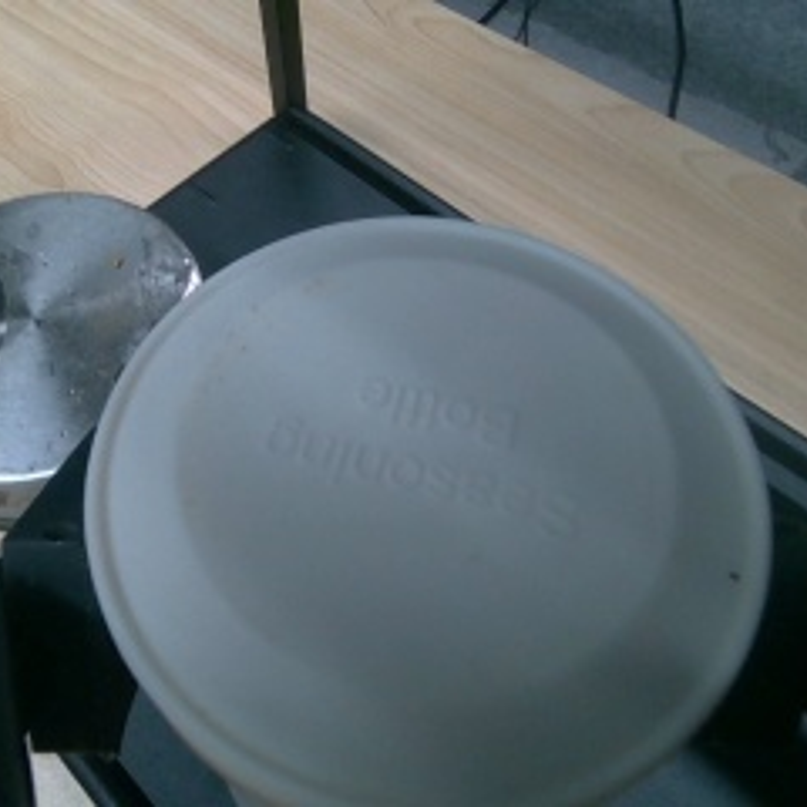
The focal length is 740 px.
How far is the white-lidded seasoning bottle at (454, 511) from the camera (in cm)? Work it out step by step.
True span ~ 6.5 cm
Opposite edges: (85, 511), (768, 511)
Apparent span = 768 - 85 = 683 px
Distance from the camera = focal length * true span / apparent span = 740 * 6.5 / 683 = 7.0 cm
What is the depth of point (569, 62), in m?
1.321
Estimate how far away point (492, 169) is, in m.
0.283
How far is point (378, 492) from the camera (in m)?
0.070
